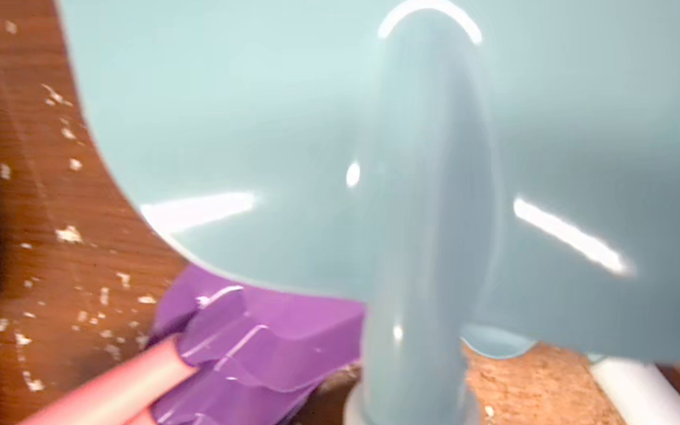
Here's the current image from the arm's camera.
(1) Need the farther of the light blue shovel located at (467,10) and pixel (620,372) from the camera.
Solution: pixel (620,372)
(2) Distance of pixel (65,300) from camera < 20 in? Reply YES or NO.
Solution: YES
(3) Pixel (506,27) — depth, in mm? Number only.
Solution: 56
